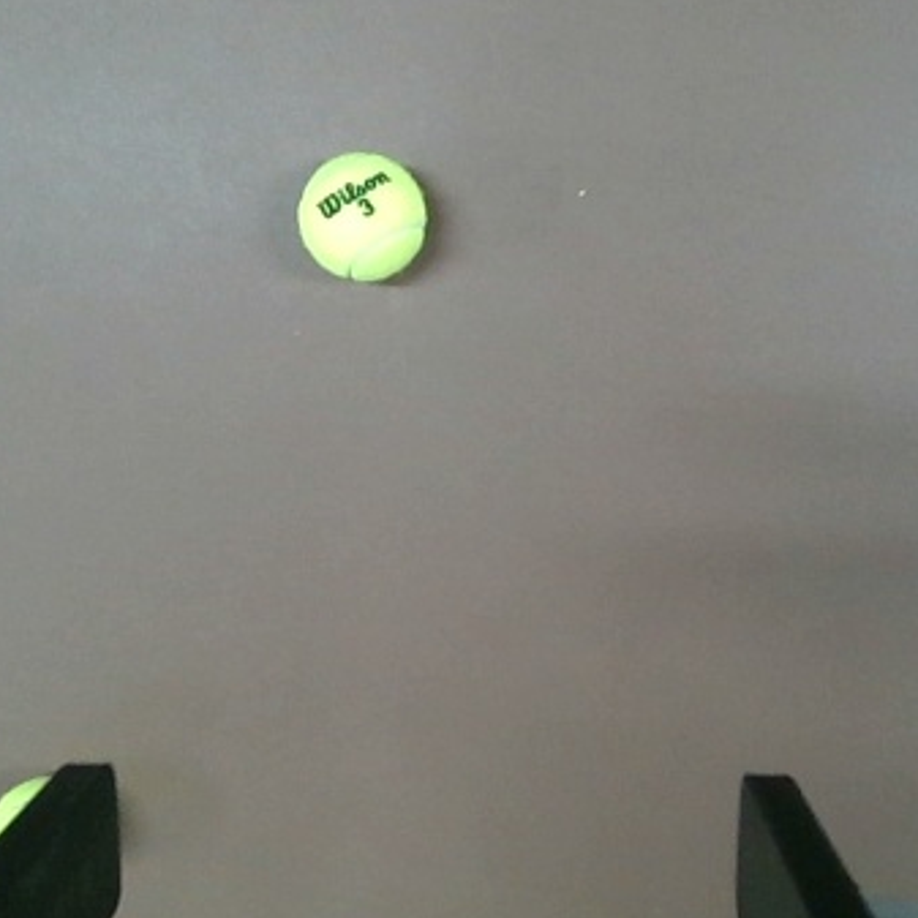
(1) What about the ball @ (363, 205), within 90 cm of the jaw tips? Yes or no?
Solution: yes
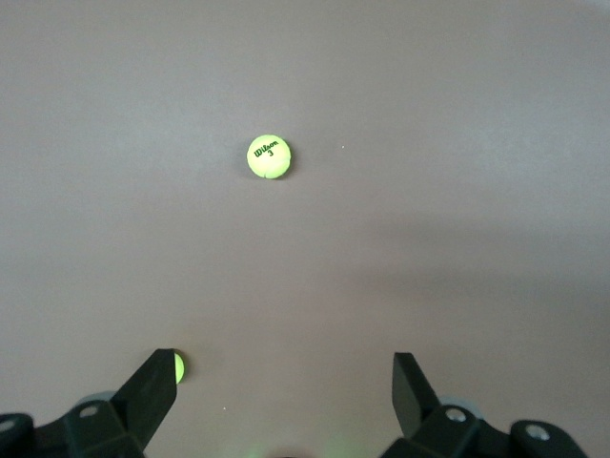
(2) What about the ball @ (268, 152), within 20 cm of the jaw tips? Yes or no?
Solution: no
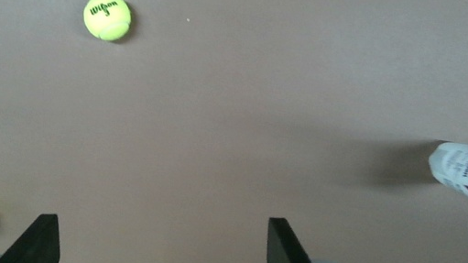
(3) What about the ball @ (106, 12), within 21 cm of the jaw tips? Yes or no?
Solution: no
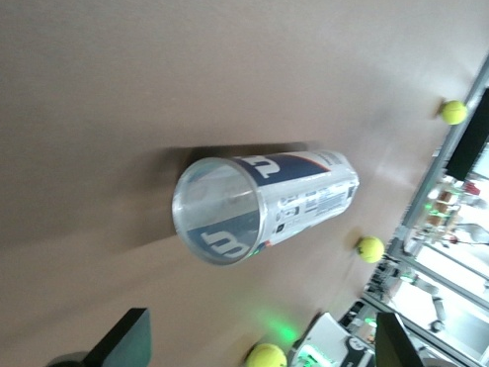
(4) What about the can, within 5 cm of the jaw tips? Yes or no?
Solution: no
